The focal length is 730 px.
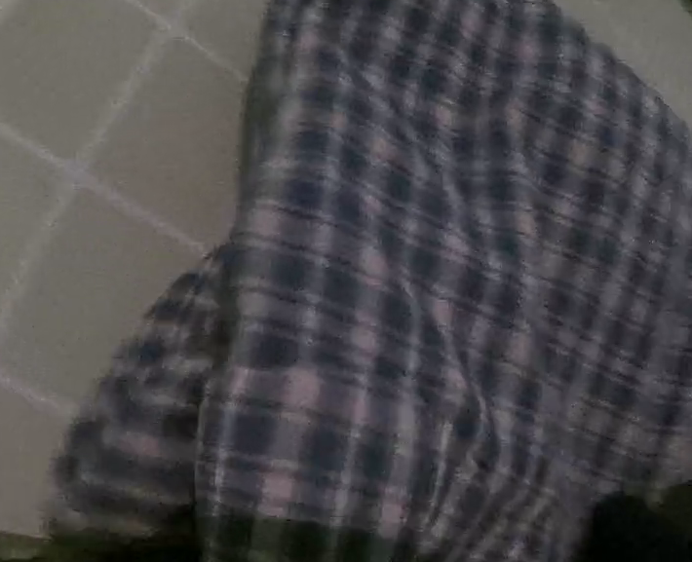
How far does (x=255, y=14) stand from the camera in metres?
0.183

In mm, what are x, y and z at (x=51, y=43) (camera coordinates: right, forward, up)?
(-69, 150, 55)

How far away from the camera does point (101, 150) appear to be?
6.05 inches

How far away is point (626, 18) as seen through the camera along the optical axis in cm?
29.3

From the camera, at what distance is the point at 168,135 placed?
164 mm

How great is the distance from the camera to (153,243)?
0.157 meters

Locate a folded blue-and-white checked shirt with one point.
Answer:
(514, 263)

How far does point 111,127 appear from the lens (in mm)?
156

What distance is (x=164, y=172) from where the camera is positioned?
16.2 centimetres

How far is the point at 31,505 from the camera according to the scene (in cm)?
13.0

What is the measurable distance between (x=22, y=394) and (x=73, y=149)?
53 millimetres

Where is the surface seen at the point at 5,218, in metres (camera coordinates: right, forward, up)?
(-0.072, 0.139, 0.014)
